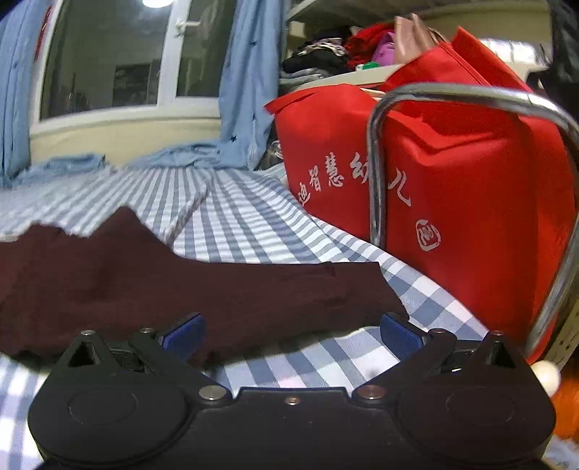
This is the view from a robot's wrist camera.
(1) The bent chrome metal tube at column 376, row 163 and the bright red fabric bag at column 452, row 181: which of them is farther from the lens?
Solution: The bent chrome metal tube
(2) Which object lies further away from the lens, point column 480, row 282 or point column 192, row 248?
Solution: Point column 192, row 248
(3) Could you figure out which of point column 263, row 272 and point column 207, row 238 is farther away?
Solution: Point column 207, row 238
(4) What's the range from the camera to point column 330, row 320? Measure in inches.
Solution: 8.1 inches
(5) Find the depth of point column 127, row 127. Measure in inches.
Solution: 42.5 inches
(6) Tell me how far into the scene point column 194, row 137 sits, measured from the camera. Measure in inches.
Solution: 48.6 inches
